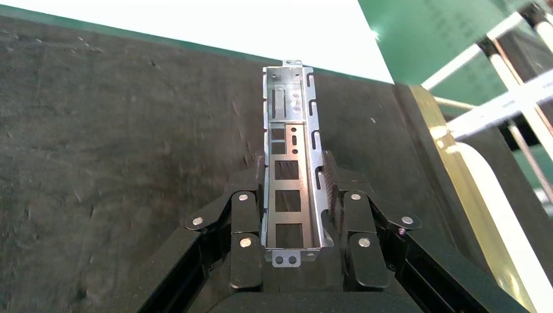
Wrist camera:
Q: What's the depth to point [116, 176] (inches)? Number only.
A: 6.6
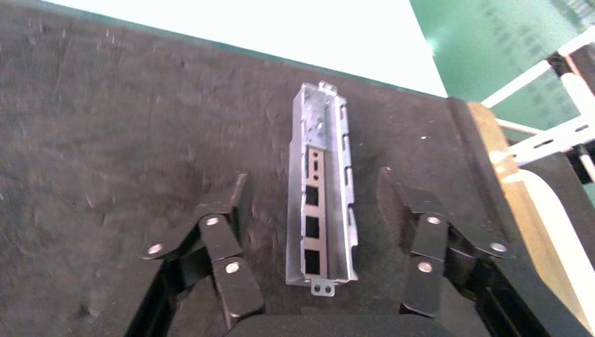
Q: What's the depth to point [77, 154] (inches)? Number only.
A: 6.2
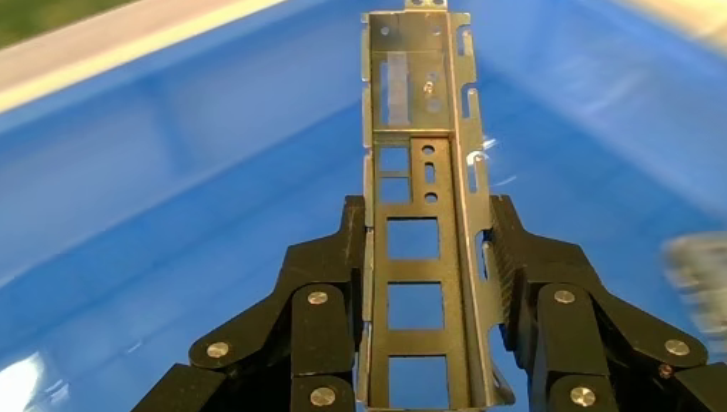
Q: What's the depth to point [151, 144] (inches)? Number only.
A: 10.2
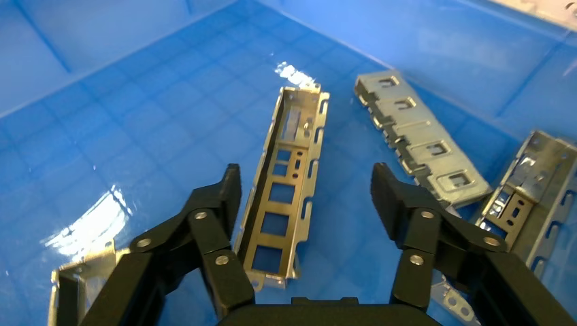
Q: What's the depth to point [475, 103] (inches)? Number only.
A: 8.2
